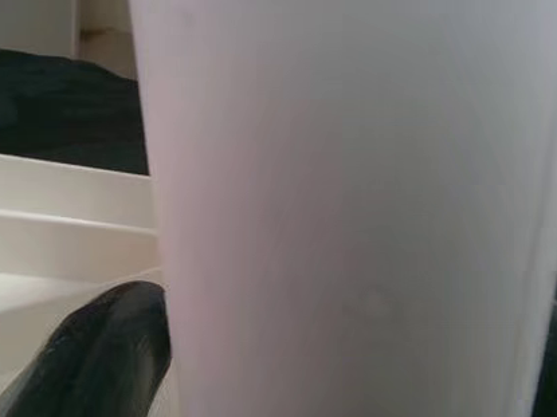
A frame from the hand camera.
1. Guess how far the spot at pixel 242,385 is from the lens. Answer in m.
0.060
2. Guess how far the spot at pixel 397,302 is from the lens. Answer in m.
0.055
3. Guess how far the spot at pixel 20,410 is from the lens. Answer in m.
0.058
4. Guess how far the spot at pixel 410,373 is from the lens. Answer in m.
0.056
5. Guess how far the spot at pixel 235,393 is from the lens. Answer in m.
0.061
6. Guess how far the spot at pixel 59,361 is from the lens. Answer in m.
0.065
